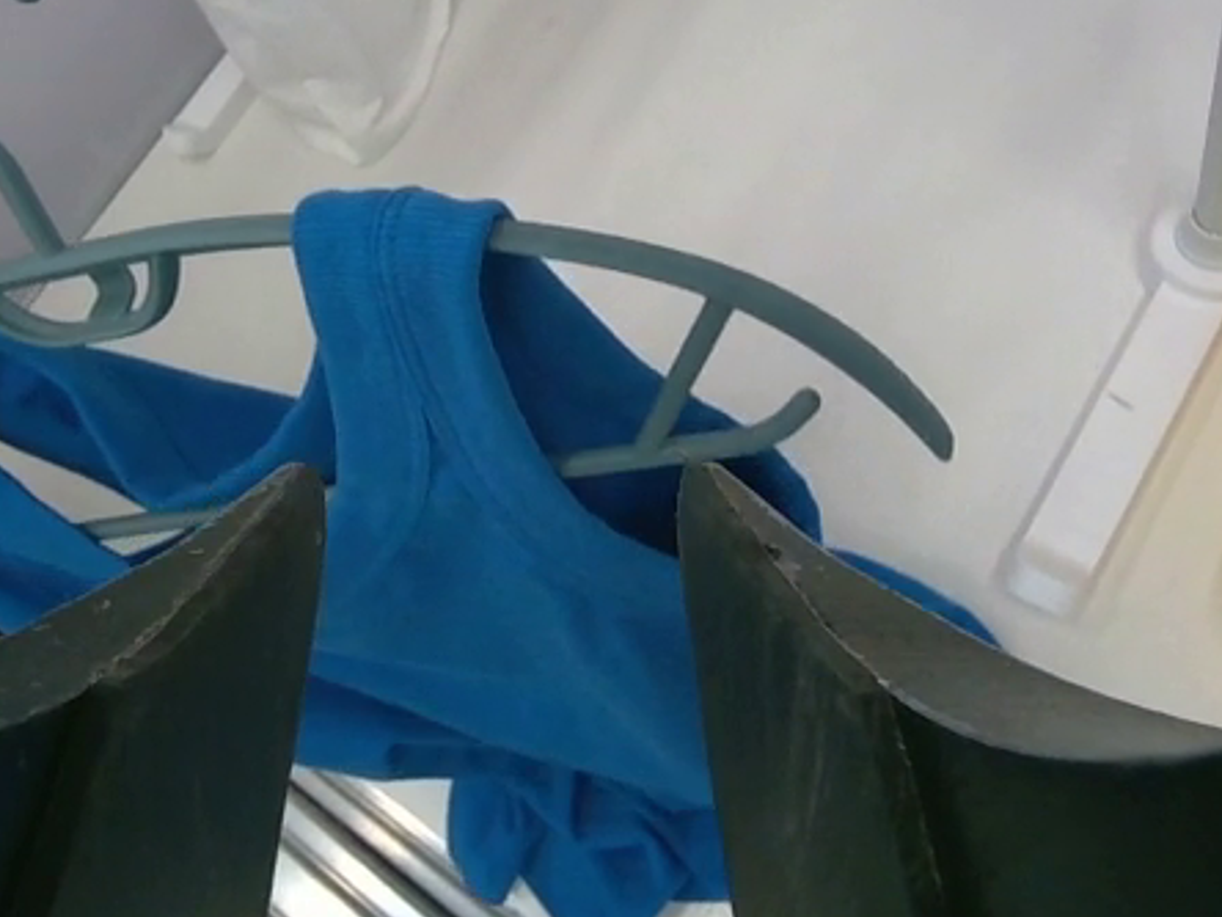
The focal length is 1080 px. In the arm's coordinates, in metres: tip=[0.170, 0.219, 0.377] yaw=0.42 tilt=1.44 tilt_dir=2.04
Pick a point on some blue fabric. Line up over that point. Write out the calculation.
Blue fabric: at (425, 433)
Where the gripper would land: (814, 828)
Gap right in the picture ≈ -0.048 m
Gap up in the picture ≈ 0.052 m
Picture right, in the arm's axes = (cos(yaw), sin(yaw)) = (cos(0.42), sin(0.42)) = (0.913, 0.408)
Picture up, in the arm's axes = (-sin(yaw), cos(yaw)) = (-0.408, 0.913)
Move = gap right × picture right + gap up × picture up = -0.048 × (0.913, 0.408) + 0.052 × (-0.408, 0.913) = (-0.065, 0.028) m
Goal = tip + move = (0.170, 0.219) + (-0.065, 0.028) = (0.105, 0.247) m
Length of the move = √((-0.065)² + 0.028²) = 0.071 m
Lined up before moving (within 0.02 m)? 0.071 ≥ 0.02, so no
